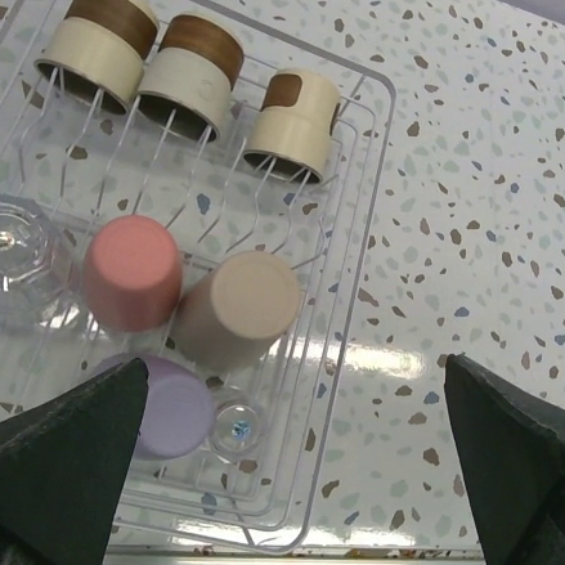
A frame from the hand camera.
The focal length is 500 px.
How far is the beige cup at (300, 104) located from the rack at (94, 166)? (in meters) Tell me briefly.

Best guess: 0.201 m.

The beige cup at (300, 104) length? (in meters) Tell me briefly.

That's around 0.102 m.

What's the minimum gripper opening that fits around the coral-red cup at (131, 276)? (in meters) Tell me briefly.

It's about 0.062 m across.

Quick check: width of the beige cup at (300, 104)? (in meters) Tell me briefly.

Just about 0.064 m.

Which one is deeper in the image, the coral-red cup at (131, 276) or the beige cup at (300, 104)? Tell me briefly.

The beige cup is farther.

